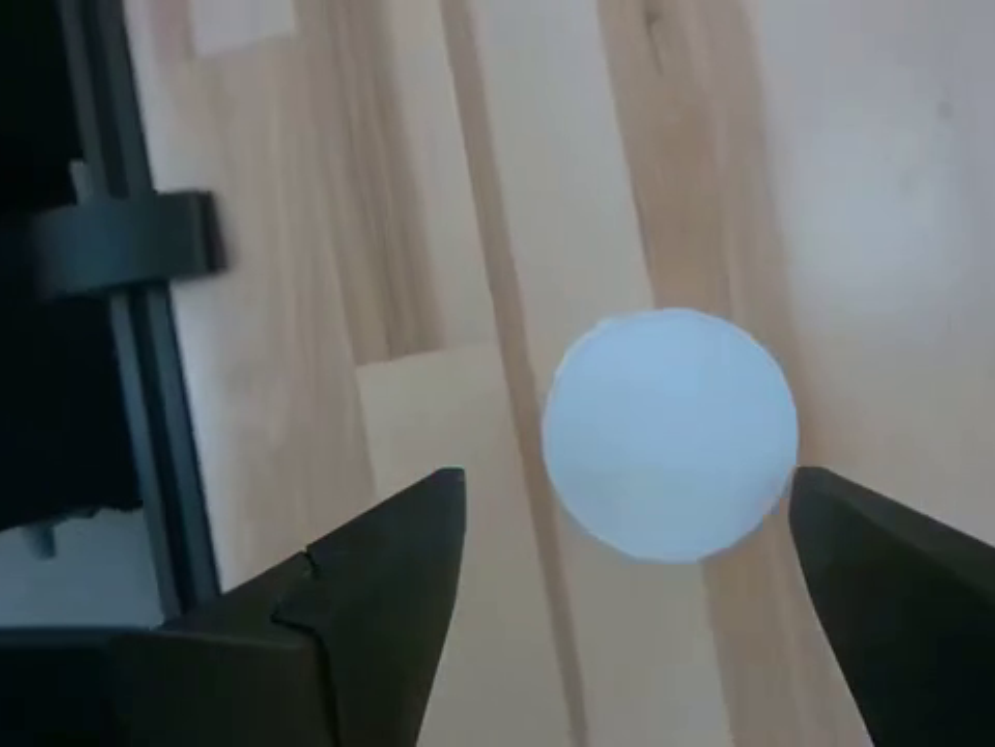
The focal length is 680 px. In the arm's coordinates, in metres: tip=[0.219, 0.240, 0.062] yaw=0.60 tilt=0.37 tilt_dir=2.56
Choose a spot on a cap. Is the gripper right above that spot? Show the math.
Cap: at (670, 434)
Going straight down, the gripper lands at: (632, 479)
Error right in the picture ≈ 0.006 m
Error up in the picture ≈ 0.008 m
Picture right, in the arm's axes = (cos(yaw), sin(yaw)) = (cos(0.60), sin(0.60)) = (0.825, 0.565)
Picture up, in the arm's axes = (-sin(yaw), cos(yaw)) = (-0.565, 0.825)
Move = error right × picture right + error up × picture up = 0.006 × (0.825, 0.565) + 0.008 × (-0.565, 0.825) = (0.000, 0.010) m
Goal = tip + move = (0.219, 0.240) + (0.000, 0.010) = (0.219, 0.250) m
Length of the move = √(0.000² + 0.010²) = 0.010 m
Lined up (within 0.02 m)? 0.010 < 0.02, so yes
